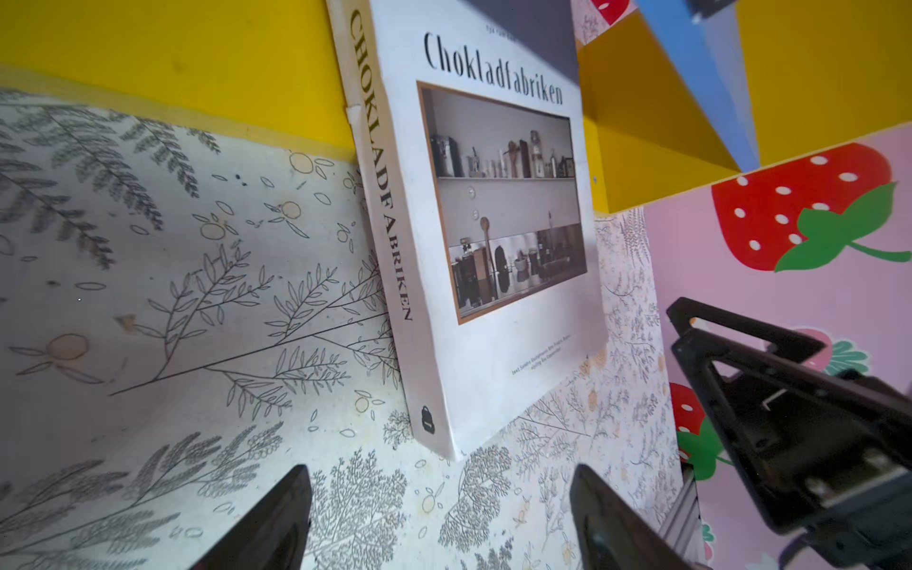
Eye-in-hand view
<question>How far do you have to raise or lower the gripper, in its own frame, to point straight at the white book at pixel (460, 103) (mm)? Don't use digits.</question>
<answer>Up ninety-nine millimetres</answer>
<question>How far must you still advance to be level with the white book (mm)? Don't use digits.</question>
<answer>One hundred twenty-six millimetres</answer>
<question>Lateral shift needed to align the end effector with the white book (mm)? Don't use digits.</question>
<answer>Right eleven millimetres</answer>
